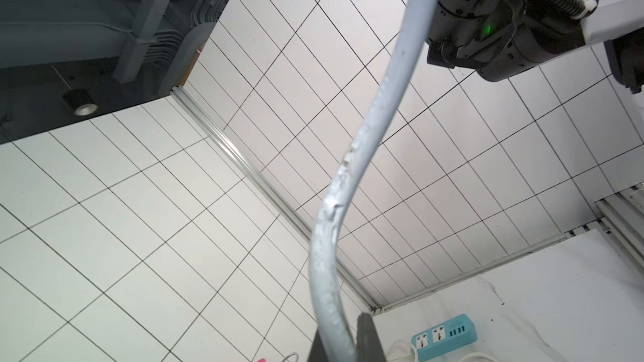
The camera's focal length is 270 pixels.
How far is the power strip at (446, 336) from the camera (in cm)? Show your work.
Physical span ≈ 14.1 cm
Edges: (417, 349), (473, 325)
Span in the image = sqrt((473 - 417)^2 + (349 - 325)^2) = 61 px
Depth = focal length * physical span / span in the image = 270 * 14.1 / 61 = 62.4 cm
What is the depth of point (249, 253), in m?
0.718
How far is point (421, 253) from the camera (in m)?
0.815
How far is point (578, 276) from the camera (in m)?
0.542
